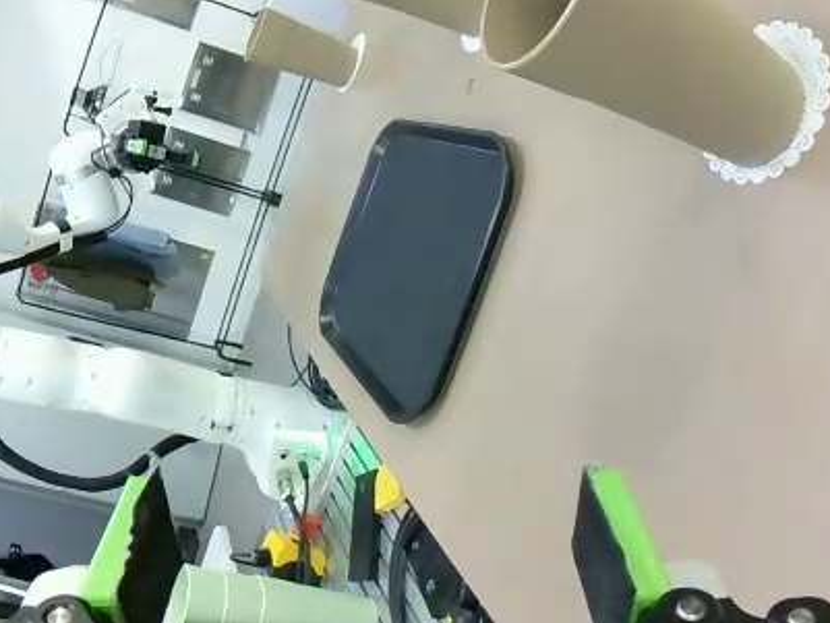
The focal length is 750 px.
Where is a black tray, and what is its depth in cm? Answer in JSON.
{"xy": [419, 245], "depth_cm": 72.2}
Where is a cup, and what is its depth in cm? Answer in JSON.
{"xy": [593, 17], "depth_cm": 27.6}
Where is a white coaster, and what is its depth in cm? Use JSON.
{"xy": [791, 42], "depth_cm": 34.7}
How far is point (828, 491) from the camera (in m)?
0.273
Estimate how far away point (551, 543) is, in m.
0.433
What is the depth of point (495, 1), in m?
0.344
